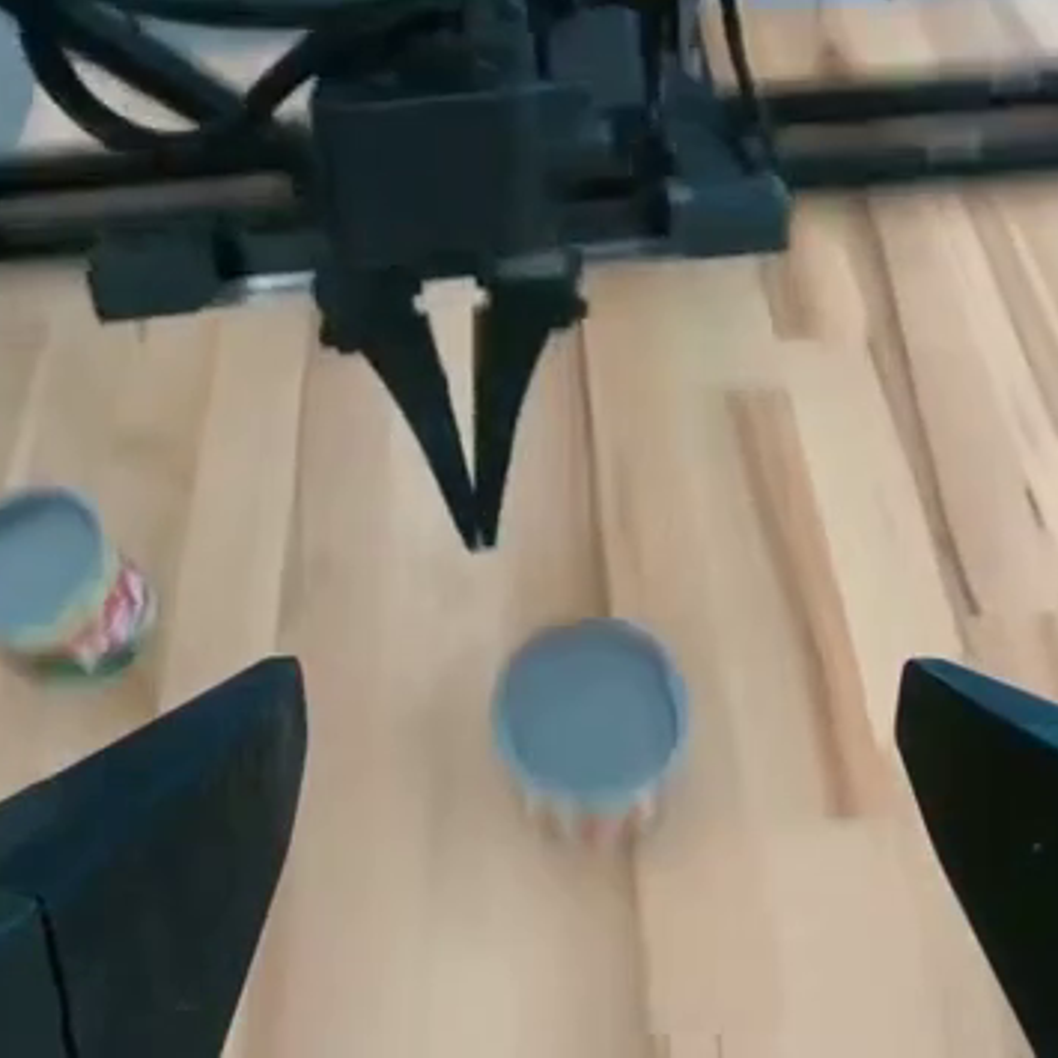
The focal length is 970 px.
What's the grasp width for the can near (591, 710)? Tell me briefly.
For the can near (591, 710), the width is 0.064 metres.
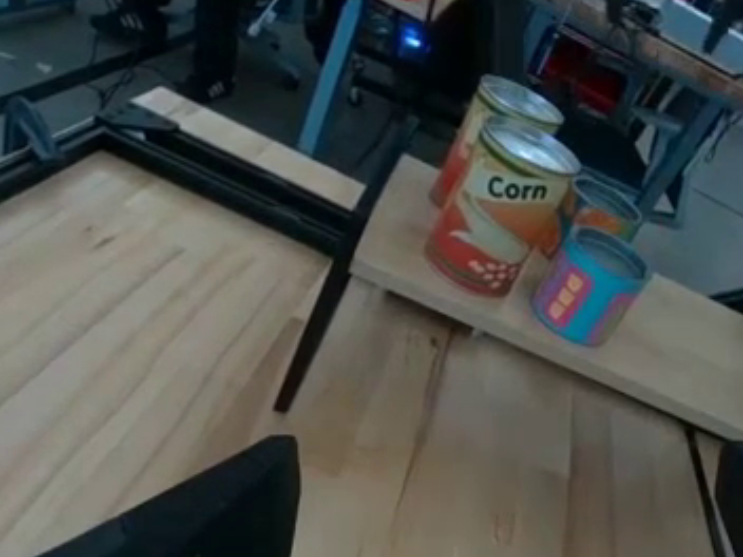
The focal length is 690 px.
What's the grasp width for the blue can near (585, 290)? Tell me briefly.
For the blue can near (585, 290), the width is 0.058 metres.
